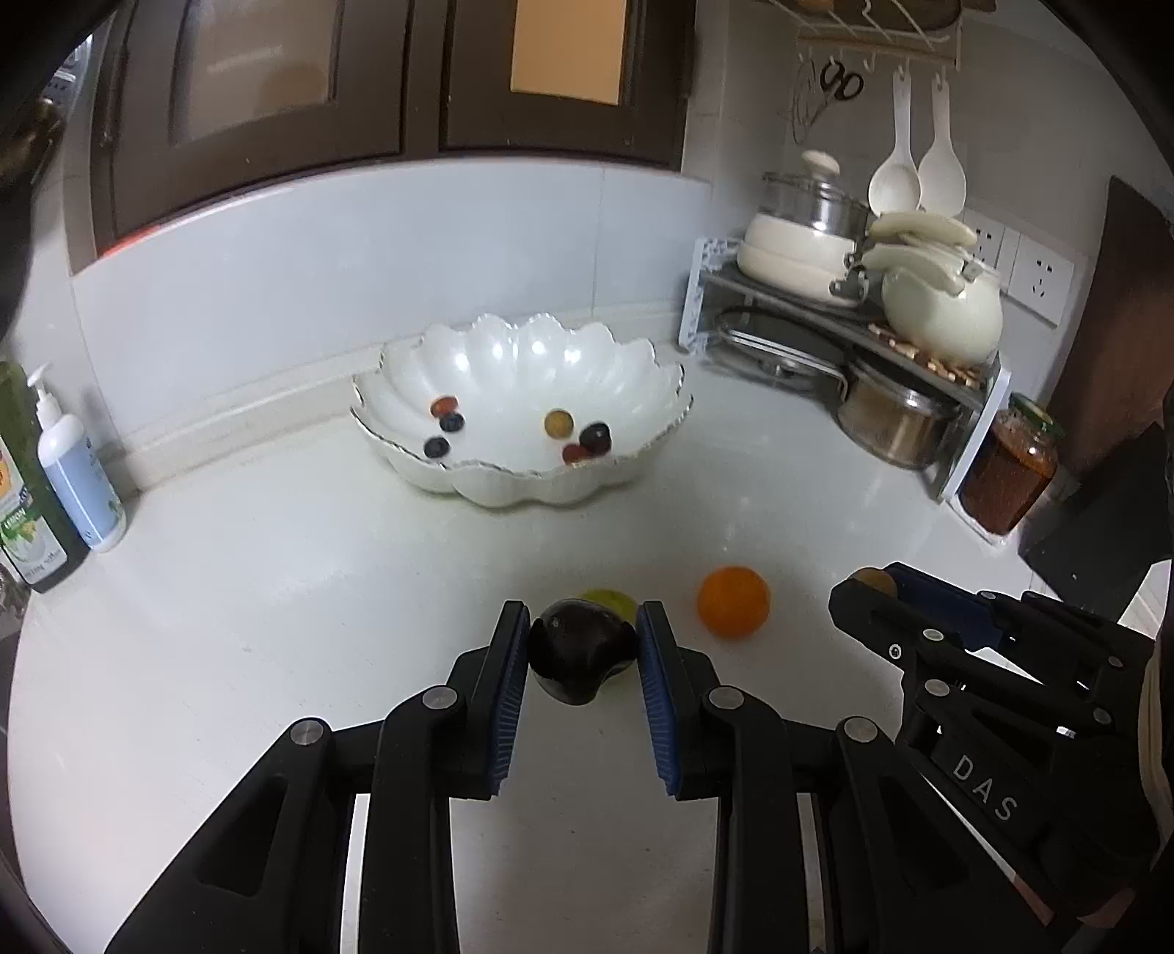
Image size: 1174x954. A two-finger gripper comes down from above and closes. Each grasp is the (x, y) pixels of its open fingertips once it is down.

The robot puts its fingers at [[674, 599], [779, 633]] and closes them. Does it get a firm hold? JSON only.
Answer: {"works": true}

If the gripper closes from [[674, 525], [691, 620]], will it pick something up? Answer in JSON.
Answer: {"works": false, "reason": "finger_hits_object"}

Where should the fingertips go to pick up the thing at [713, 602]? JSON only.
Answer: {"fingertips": [[715, 566], [744, 669]]}

